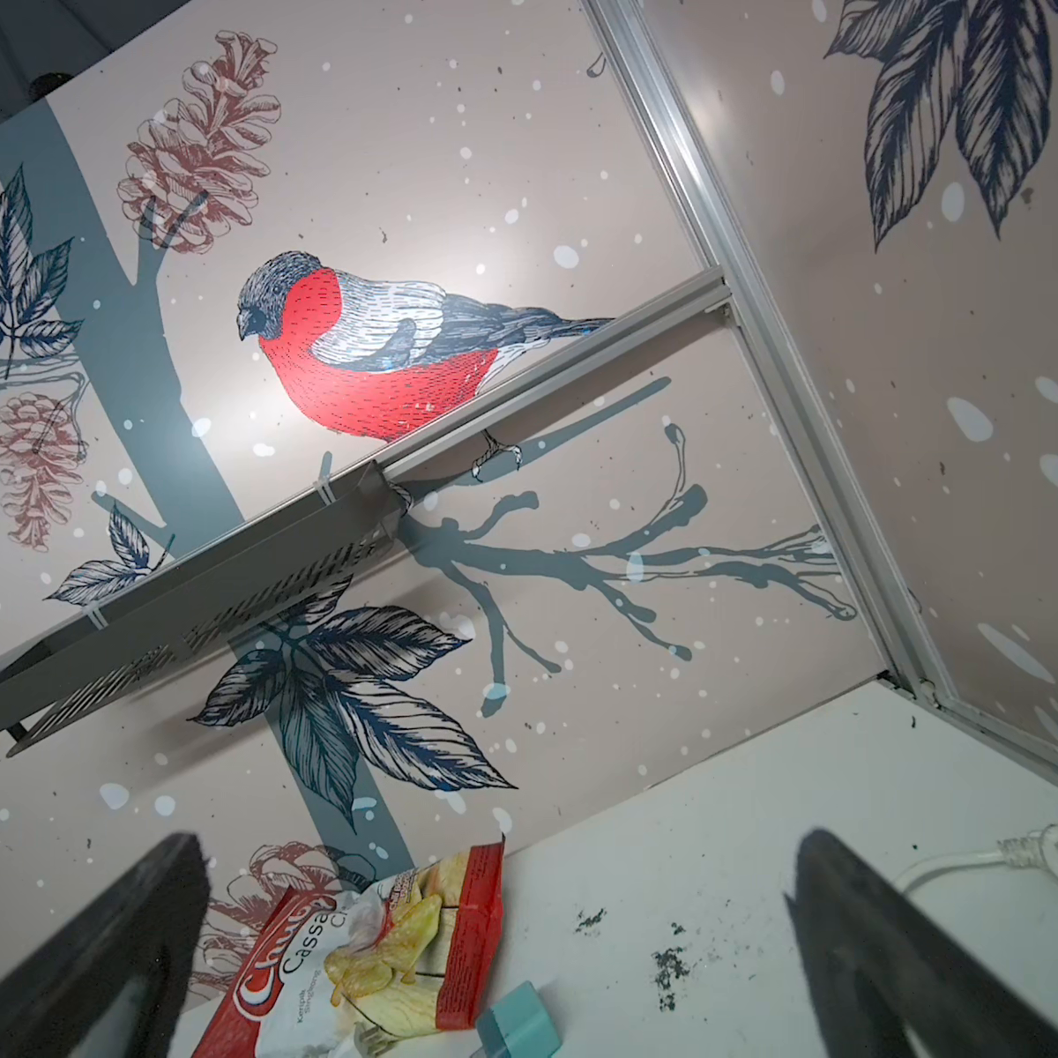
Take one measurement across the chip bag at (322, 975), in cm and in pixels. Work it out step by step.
True span ≈ 25.7 cm
Endpoints: (224, 999), (500, 933)
Span in the image = √((500 - 224)² + (999 - 933)²) = 284 px
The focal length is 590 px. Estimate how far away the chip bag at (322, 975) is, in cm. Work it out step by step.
Distance = focal length · true span / span in the image = 590 · 25.7 / 284 = 53.4 cm
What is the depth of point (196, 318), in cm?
67.4
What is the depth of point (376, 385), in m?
0.663
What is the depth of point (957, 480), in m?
0.433
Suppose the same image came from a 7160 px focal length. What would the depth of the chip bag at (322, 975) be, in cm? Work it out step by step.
Distance = focal length · true span / span in the image = 7160 · 25.7 / 284 = 647.9 cm
